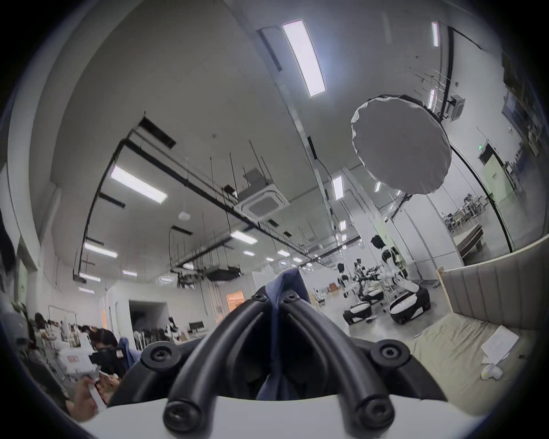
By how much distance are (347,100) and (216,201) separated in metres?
4.87

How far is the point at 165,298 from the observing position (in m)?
5.79

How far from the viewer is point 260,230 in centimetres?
559.2

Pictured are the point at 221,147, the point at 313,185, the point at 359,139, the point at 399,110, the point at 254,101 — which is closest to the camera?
the point at 399,110

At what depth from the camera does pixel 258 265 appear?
974.2 cm

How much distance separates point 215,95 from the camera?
295.5 centimetres

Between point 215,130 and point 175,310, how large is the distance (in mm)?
7504

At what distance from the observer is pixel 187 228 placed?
6842mm

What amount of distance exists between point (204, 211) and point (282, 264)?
5777mm

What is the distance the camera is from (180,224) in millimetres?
6438

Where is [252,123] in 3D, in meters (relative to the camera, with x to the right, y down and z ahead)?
(-0.599, -2.656, 3.950)

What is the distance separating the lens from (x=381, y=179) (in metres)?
1.21

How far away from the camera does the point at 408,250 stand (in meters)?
3.30

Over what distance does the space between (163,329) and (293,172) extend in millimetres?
8852

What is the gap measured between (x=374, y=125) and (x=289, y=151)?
4.66 meters

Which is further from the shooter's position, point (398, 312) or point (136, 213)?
point (136, 213)

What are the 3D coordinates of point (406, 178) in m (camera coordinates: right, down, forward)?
(1.034, -0.324, 0.974)

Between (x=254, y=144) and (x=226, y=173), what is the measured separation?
138.4 centimetres

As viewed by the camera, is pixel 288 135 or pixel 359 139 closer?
pixel 359 139

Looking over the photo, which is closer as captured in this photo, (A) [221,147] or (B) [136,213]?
(A) [221,147]

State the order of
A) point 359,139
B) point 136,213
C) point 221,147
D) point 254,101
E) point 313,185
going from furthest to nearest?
point 313,185 → point 136,213 → point 221,147 → point 254,101 → point 359,139

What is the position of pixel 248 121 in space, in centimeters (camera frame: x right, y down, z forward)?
(-68.2, -266.9, 386.0)

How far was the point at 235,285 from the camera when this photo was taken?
8009 millimetres
